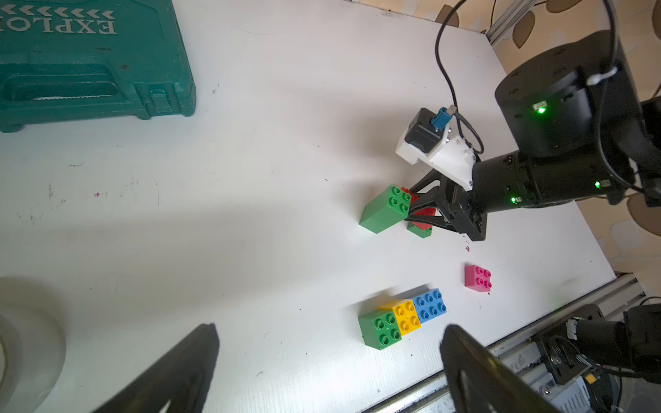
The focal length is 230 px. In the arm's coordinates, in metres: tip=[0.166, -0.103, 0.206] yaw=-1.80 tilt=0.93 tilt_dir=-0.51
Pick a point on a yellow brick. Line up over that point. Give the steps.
Yellow brick: at (405, 311)
Spot straight below the gripper: (271, 321)
Offset right in the image ≈ 0.152 m
Offset up in the image ≈ 0.010 m
Image right, in the arm's axes = (cos(yaw), sin(yaw)) = (cos(-1.80), sin(-1.80)) = (-0.227, -0.974)
Image up, in the arm's axes = (-sin(yaw), cos(yaw)) = (0.974, -0.227)
Move = offset right * image right + offset up * image up = 0.152 * (-0.227, -0.974) + 0.010 * (0.974, -0.227) = (-0.025, -0.150) m
New position = tip + move = (0.166, -0.103) + (-0.025, -0.150) = (0.141, -0.253) m
Length of the move = sqrt((-0.025)^2 + (-0.150)^2) = 0.152 m
Lined up to begin with (within 0.02 m)? 0.152 >= 0.02, so no
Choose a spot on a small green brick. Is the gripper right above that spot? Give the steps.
Small green brick: at (423, 234)
Spot straight below the gripper: (271, 321)
Offset right in the image ≈ 0.225 m
Offset up in the image ≈ 0.116 m
Image right, in the arm's axes = (cos(yaw), sin(yaw)) = (cos(-1.80), sin(-1.80)) = (-0.227, -0.974)
Image up, in the arm's axes = (-sin(yaw), cos(yaw)) = (0.974, -0.227)
Move = offset right * image right + offset up * image up = 0.225 * (-0.227, -0.974) + 0.116 * (0.974, -0.227) = (0.062, -0.245) m
New position = tip + move = (0.166, -0.103) + (0.062, -0.245) = (0.228, -0.348) m
Length of the move = sqrt(0.062^2 + (-0.245)^2) = 0.253 m
Lined up (within 0.02 m)? 0.253 >= 0.02, so no
